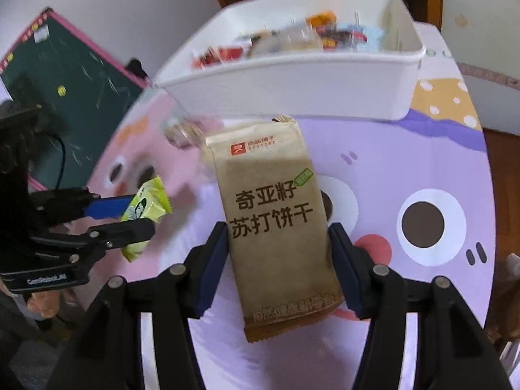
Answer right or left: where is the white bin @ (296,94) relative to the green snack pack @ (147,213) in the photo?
right

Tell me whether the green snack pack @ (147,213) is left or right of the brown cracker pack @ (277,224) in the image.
left

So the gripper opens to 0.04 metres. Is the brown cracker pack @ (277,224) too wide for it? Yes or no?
yes

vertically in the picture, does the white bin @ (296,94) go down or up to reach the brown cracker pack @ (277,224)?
down

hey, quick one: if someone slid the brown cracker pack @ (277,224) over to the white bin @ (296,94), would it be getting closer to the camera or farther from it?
farther

